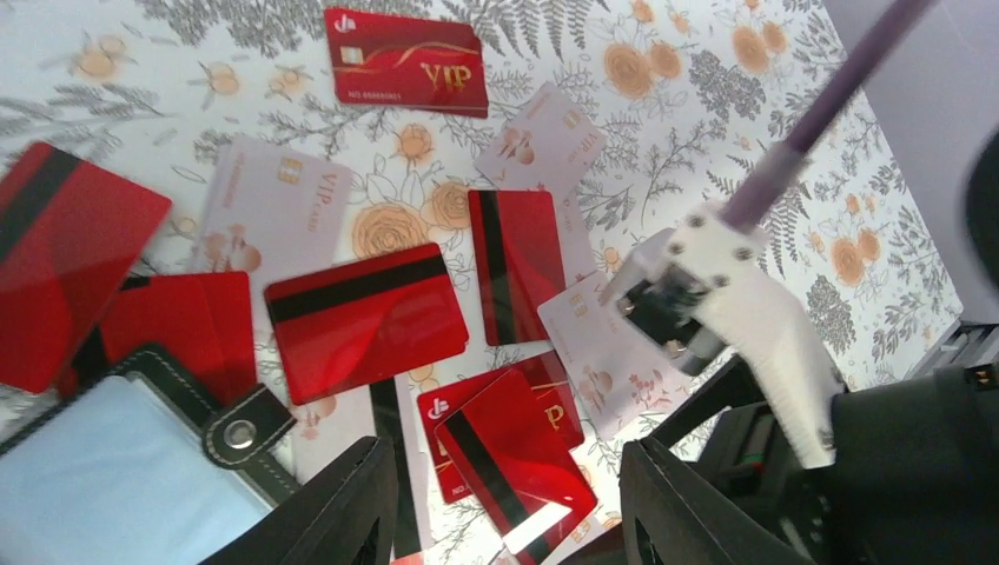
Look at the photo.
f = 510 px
Horizontally, the whitish card at column 277, row 194 is offset from the gripper to the left.
The gripper's remaining advance to be level with the whitish card at column 277, row 194 is 15.6 cm.
